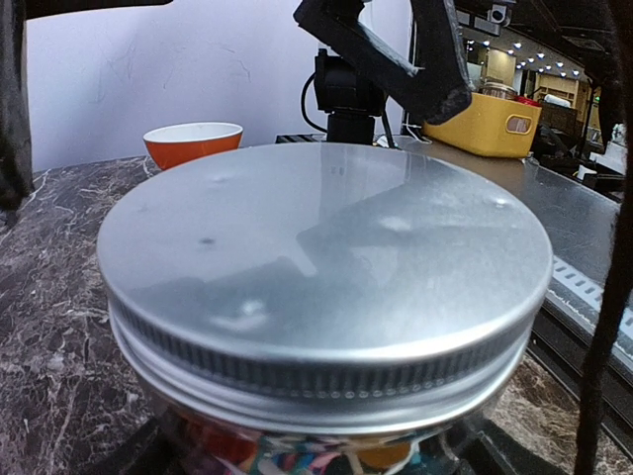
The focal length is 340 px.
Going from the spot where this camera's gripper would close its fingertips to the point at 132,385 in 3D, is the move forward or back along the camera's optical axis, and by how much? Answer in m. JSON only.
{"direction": "forward", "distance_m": 0.038}

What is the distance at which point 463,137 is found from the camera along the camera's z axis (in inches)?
23.19

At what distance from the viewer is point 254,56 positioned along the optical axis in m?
0.537

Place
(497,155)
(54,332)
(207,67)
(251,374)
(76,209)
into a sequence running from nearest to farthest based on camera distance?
(251,374) < (54,332) < (76,209) < (207,67) < (497,155)

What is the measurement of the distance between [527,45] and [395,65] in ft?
11.247

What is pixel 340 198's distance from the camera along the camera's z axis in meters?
0.063

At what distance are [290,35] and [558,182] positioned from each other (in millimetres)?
546

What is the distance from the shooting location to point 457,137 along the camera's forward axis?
602 millimetres

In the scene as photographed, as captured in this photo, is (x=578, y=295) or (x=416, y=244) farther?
(x=578, y=295)

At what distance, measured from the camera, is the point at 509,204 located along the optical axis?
0.061 m

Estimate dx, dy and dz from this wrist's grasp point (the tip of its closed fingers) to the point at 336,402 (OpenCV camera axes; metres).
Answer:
(0.001, -0.036, -0.057)

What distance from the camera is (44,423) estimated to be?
10.1 cm

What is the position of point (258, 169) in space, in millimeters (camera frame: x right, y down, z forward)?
(-11, -16, 76)

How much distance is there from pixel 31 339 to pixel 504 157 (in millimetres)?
753

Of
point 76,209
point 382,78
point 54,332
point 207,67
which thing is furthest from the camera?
point 207,67

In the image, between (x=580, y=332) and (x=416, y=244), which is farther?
(x=580, y=332)

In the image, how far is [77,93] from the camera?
1.505 feet

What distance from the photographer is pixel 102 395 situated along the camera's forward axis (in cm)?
12.2

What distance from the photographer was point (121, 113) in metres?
0.504

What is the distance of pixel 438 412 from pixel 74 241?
0.961 ft

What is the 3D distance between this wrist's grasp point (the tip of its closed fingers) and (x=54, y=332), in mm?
157

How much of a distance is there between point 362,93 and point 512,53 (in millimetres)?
2995

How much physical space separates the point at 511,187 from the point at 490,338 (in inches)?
18.84

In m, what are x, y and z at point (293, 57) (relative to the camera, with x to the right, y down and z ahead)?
(-0.027, -0.330, 0.560)

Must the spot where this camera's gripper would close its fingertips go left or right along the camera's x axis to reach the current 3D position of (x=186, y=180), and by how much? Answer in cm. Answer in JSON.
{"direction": "left", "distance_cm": 2.9}

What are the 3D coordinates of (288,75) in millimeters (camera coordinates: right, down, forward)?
(-36, -299, 573)
